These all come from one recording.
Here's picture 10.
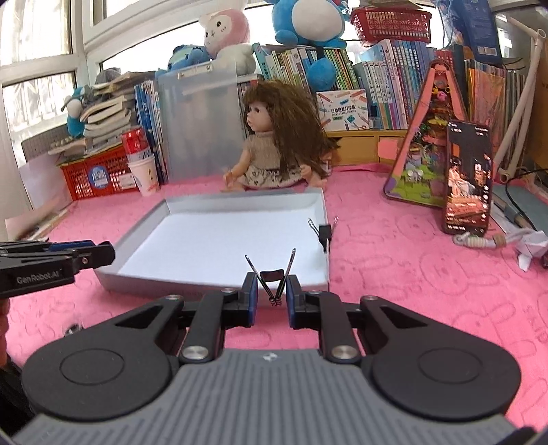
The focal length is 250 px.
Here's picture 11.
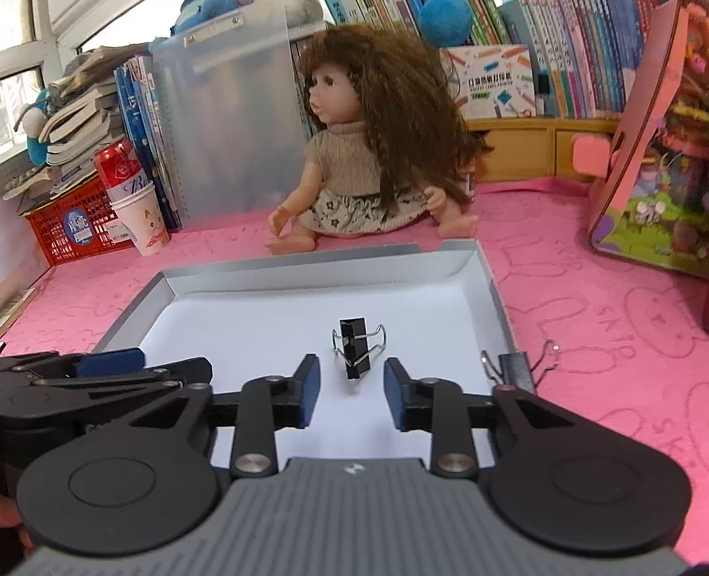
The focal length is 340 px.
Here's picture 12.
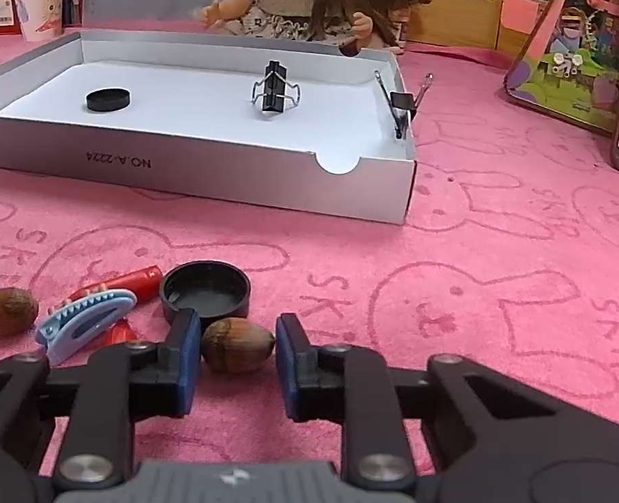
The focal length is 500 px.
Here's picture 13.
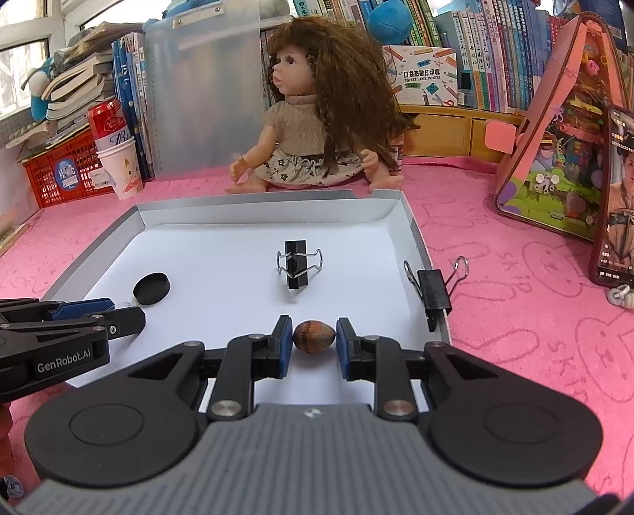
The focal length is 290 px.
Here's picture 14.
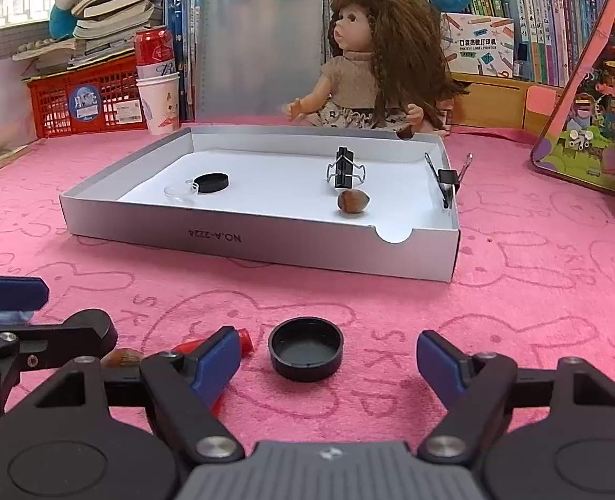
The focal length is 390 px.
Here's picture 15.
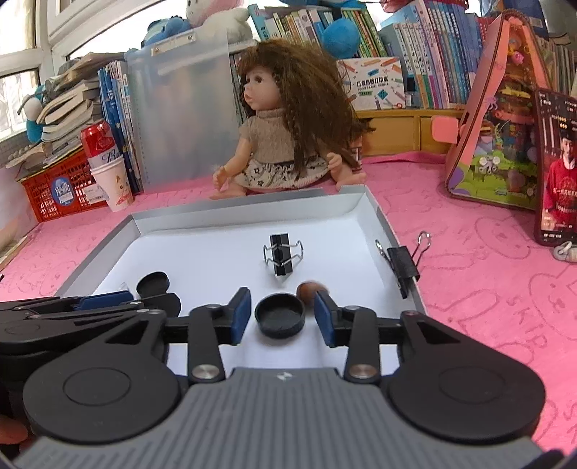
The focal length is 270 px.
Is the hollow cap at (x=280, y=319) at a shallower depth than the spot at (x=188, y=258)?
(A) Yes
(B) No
(A)
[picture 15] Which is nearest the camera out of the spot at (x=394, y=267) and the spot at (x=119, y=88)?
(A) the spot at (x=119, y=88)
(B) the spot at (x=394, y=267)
(B)
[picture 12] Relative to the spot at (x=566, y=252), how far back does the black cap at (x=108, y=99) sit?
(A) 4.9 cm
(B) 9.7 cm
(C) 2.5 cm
(B)
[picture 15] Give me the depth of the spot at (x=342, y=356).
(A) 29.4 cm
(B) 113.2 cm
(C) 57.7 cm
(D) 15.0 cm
(D)
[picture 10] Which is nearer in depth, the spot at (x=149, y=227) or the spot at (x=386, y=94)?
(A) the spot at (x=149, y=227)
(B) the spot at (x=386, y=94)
(A)
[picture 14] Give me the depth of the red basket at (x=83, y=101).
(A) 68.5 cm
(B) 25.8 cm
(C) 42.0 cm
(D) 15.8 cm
(A)
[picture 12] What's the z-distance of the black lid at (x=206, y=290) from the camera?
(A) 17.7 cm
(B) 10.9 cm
(A)
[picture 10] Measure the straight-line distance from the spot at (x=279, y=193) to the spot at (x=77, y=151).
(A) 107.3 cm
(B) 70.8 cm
(B)
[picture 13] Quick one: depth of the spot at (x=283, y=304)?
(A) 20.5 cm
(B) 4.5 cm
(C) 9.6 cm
(A)
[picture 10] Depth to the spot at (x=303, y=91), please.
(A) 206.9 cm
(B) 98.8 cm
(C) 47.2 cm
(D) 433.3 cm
(C)
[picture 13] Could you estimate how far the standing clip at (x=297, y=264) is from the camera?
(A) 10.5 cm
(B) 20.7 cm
(B)
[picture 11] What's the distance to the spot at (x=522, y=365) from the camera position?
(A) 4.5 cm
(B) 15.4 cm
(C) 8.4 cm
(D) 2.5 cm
(B)
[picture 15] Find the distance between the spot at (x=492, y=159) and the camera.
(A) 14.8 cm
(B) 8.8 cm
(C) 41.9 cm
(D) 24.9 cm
(D)
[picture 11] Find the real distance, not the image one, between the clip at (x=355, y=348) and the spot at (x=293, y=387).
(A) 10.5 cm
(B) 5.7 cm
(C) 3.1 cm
(A)
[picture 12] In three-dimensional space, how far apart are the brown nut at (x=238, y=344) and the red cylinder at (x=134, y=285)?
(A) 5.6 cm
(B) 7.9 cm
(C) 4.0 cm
(A)
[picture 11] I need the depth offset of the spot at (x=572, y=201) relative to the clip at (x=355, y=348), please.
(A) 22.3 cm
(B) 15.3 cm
(B)
